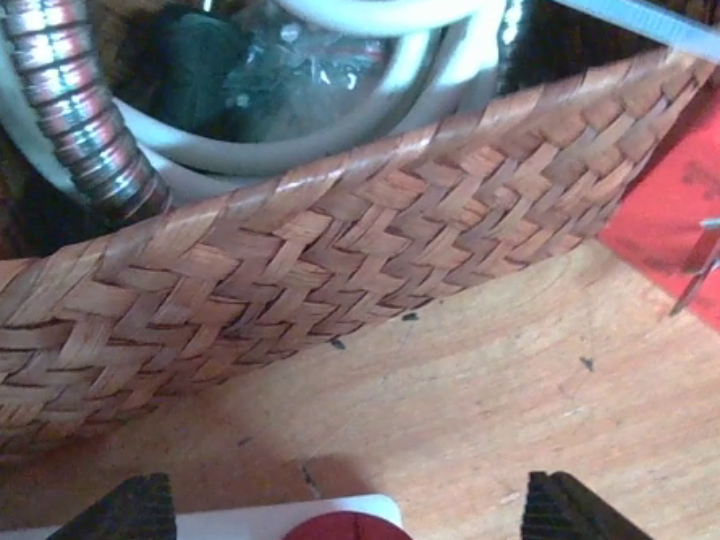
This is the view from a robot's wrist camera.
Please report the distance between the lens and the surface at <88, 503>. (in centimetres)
approximately 15.9 centimetres

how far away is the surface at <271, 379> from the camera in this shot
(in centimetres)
approximately 17.8 centimetres

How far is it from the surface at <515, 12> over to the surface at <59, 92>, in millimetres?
approximately 96 millimetres

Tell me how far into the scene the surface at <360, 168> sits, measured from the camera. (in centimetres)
approximately 10.5 centimetres

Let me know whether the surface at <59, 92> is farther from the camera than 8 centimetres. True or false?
true

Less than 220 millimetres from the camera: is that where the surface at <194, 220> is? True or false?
true

